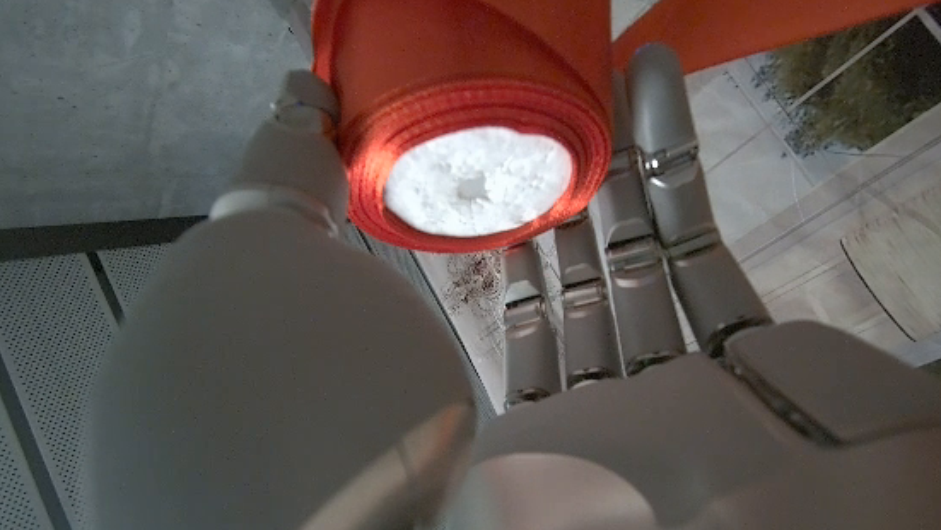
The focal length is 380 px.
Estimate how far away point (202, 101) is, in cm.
90.1
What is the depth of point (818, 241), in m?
0.398
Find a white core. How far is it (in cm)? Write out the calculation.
Pixel: (479, 180)
Opposite edges: (386, 182), (567, 182)
Span in pixels = 567 - 386 = 181 px
Real span ≈ 4.7 cm
Distance = focal length × real span / span in pixels = 380 × 4.7 / 181 = 9.9 cm
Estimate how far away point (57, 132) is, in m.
0.785
